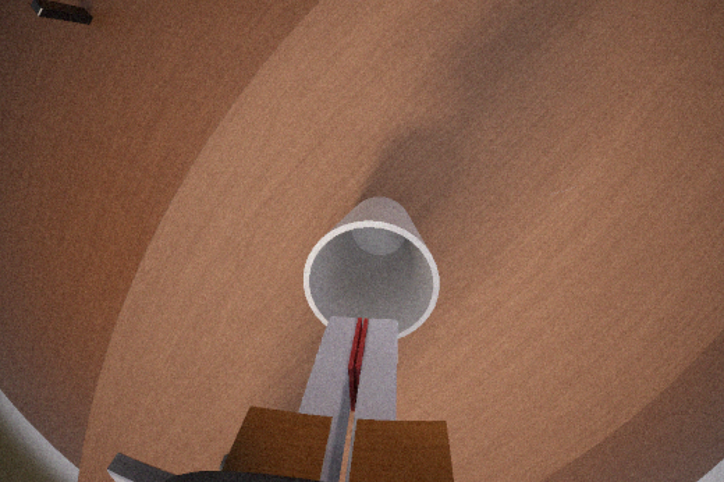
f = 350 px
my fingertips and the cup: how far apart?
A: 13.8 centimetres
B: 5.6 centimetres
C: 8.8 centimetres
A: 13.8 centimetres
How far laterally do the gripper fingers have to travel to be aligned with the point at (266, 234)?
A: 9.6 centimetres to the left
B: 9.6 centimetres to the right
A: 9.6 centimetres to the left
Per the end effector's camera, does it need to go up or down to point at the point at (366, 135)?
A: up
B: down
A: up
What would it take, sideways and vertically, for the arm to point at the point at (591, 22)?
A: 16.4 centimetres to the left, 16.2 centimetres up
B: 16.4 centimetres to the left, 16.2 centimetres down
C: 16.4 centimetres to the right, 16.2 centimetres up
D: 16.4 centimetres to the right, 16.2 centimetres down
C: 16.4 centimetres to the right, 16.2 centimetres up
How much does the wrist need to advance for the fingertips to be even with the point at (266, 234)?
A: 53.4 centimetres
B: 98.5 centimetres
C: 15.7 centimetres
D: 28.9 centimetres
C: 15.7 centimetres
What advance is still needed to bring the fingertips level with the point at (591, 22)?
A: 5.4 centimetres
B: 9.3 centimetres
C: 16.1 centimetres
C: 16.1 centimetres
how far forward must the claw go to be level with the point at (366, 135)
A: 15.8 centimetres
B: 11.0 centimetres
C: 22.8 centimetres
A: 15.8 centimetres
